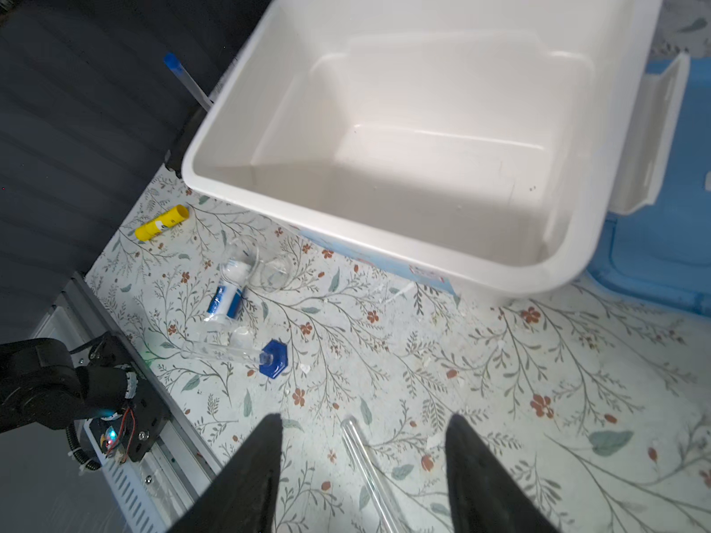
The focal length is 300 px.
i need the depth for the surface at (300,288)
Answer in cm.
40cm

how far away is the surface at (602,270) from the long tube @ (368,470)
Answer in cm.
29cm

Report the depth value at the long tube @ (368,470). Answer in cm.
30cm

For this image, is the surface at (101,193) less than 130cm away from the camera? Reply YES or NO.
YES

